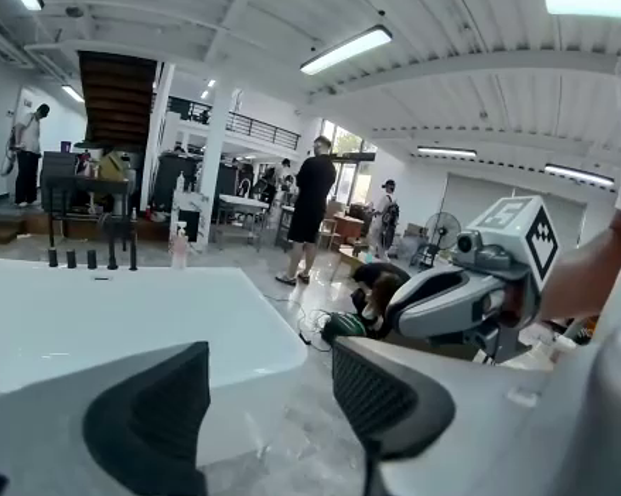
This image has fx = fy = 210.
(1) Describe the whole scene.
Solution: A wide-angle view shows a large indoor space with a white ceiling, long ceiling lights and several people standing or crouching around. A smooth white basin or bathtub is at the left in front, with dark gripper jaws at the bottom edge. Another gripper-like device with a black-and-white marker is on the right, near someone's arm.
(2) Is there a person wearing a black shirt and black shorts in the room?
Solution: Yes, there is.
(3) Compare the depth of the point at x=422, y=117 and the point at x=403, y=134; which is closer to the camera?
Solution: The point at x=422, y=117.
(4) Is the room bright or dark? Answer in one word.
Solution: Bright
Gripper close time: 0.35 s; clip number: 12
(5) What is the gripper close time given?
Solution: 0.35 s
(6) Estimate the depth separation of the point at x=95, y=175 relative to the tub near x=88, y=325.
Solution: 3.8 feet.
